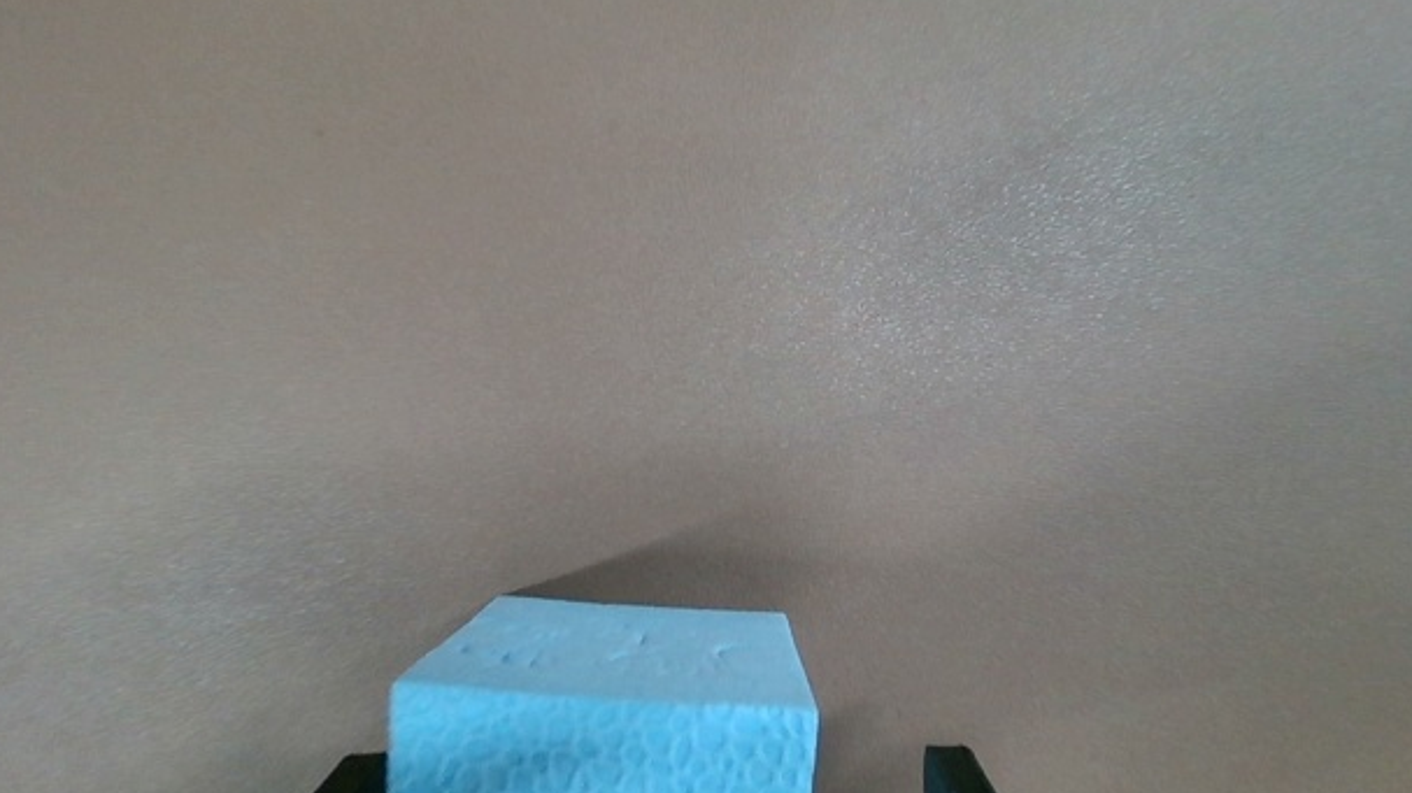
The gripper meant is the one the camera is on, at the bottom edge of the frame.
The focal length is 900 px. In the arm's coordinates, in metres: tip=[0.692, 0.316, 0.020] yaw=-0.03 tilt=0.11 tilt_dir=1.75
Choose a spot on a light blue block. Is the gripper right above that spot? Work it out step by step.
Light blue block: pixel (603, 761)
Spot straight below the gripper: (660, 766)
Error right in the picture ~ -0.003 m
Error up in the picture ~ 0.016 m
Picture right, in the arm's axes = (cos(yaw), sin(yaw)) = (cos(-0.03), sin(-0.03)) = (1.000, -0.030)
Picture up, in the arm's axes = (-sin(yaw), cos(yaw)) = (0.030, 1.000)
Move = error right * picture right + error up * picture up = -0.003 * (1.000, -0.030) + 0.016 * (0.030, 1.000) = (-0.003, 0.016) m
Target = tip + move = (0.692, 0.316) + (-0.003, 0.016) = (0.689, 0.332) m
Length of the move = sqrt((-0.003)**2 + 0.016**2) = 0.016 m
Lined up (within 0.02 m)? 0.016 < 0.02, so yes
